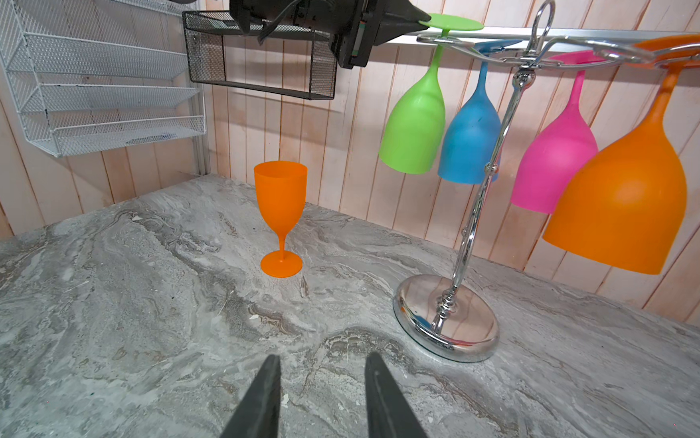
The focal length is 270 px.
Estimate how far the spot at pixel (158, 437) lies from the spot at pixel (529, 133) in the physical scene.
26.8 inches
Estimate how far the spot at pixel (114, 153) lies from the spot at pixel (26, 49) in the physical scene.
11.0 inches
Estimate how far the spot at pixel (165, 260) lies from the spot at pixel (50, 19) in the physical scene.
18.5 inches
which is nearer, the spot at pixel (529, 133) or the spot at pixel (488, 144)
the spot at pixel (488, 144)
Is the gap between the camera and the spot at pixel (165, 260) smaller than 9 inches?
no
Can you tell me which is farther away, the spot at pixel (158, 437) or the spot at pixel (50, 19)?
the spot at pixel (50, 19)
Which lies at the greater depth: the spot at pixel (26, 49) or the spot at pixel (114, 153)?
the spot at pixel (114, 153)
